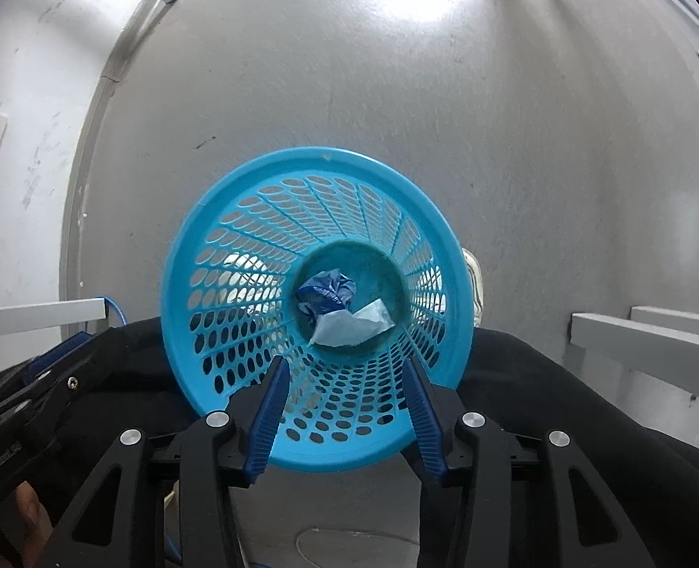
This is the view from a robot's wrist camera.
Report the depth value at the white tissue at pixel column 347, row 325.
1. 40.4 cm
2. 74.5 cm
1
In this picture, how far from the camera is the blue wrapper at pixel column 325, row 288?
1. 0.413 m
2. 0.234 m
1
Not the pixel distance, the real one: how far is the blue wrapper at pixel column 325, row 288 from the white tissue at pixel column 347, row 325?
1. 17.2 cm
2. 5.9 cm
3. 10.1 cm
2
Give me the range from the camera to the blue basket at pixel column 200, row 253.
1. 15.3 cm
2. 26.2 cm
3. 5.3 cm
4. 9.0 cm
2
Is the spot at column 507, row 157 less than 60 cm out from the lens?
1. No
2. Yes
2
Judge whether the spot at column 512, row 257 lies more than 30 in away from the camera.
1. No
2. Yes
1
